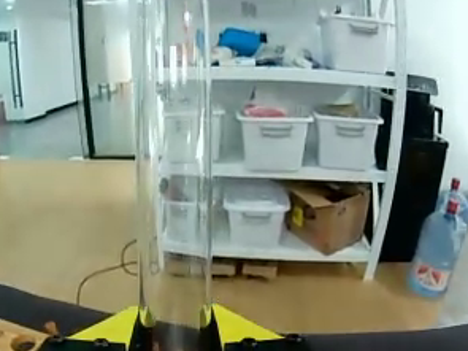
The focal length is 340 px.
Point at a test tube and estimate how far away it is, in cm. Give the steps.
Position in the image: (172, 75)
Edge pixels: (137, 198), (210, 196)
Span in pixels = sqrt((210 - 137)^2 + (198 - 196)^2) = 73 px
Physical span: about 2.1 cm
Distance = focal length * physical span / span in pixels = 340 * 2.1 / 73 = 9.8 cm
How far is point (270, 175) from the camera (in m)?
1.39
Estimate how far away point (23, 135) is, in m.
4.09
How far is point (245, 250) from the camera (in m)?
1.56
